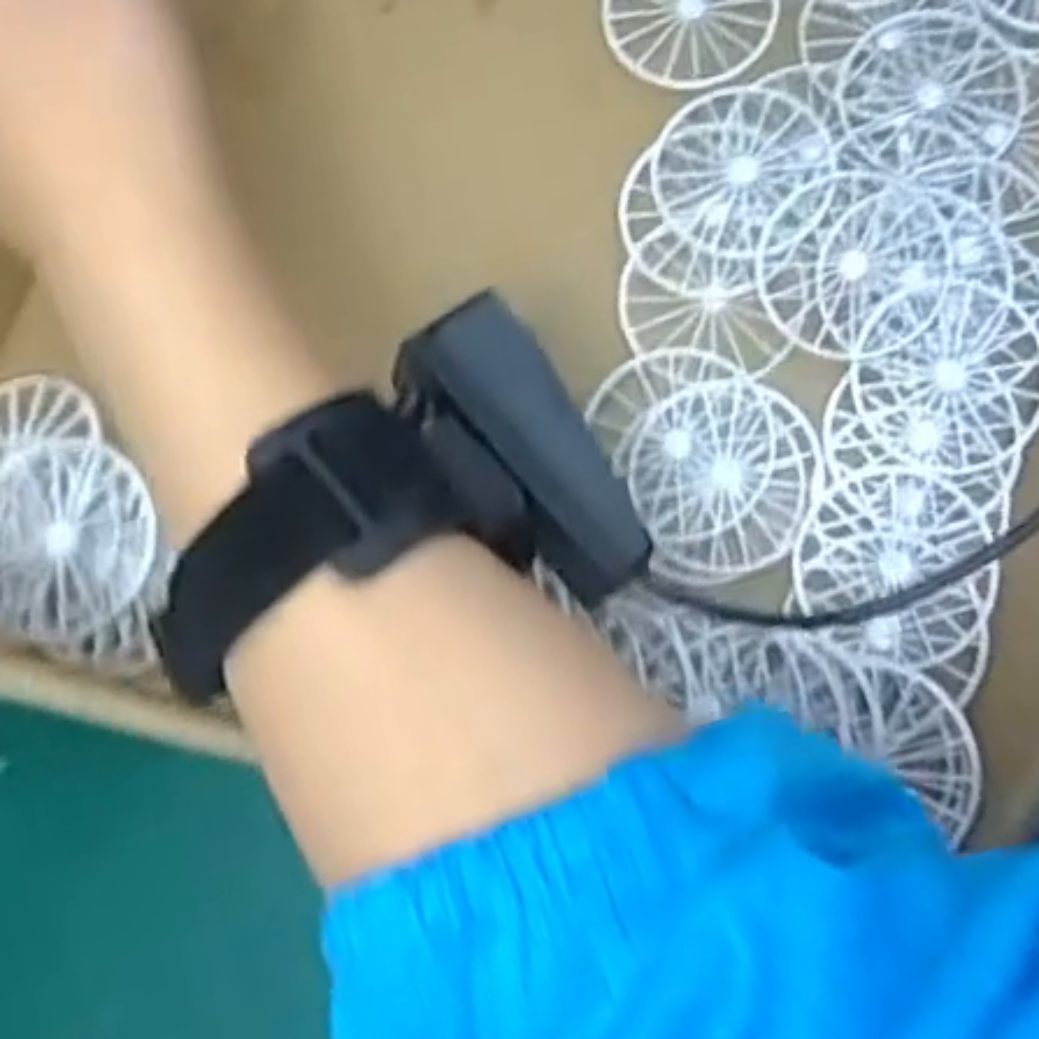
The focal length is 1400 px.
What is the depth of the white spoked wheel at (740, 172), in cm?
39.0
